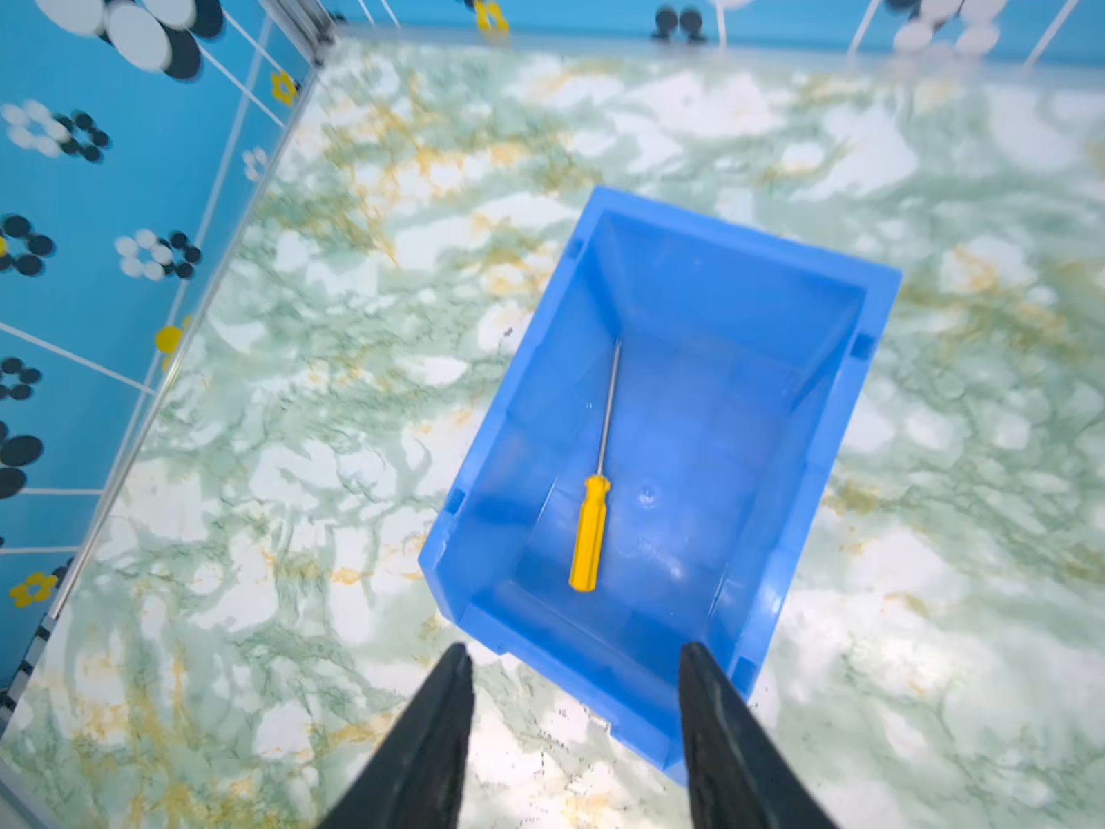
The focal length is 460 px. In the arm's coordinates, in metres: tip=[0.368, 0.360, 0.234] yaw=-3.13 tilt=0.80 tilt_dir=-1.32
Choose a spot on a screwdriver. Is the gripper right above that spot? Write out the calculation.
Screwdriver: at (590, 533)
Spot straight below the gripper: (633, 591)
Gap right in the picture ≈ -0.025 m
Gap up in the picture ≈ 0.033 m
Picture right, in the arm's axes = (cos(yaw), sin(yaw)) = (cos(-3.13), sin(-3.13)) = (-1.000, -0.012)
Picture up, in the arm's axes = (-sin(yaw), cos(yaw)) = (0.012, -1.000)
Move = gap right × picture right + gap up × picture up = -0.025 × (-1.000, -0.012) + 0.033 × (0.012, -1.000) = (0.025, -0.033) m
New position = tip + move = (0.368, 0.360) + (0.025, -0.033) = (0.393, 0.327) m
Length of the move = √(0.025² + (-0.033)²) = 0.041 m
Lined up (within 0.02 m)? 0.041 ≥ 0.02, so no
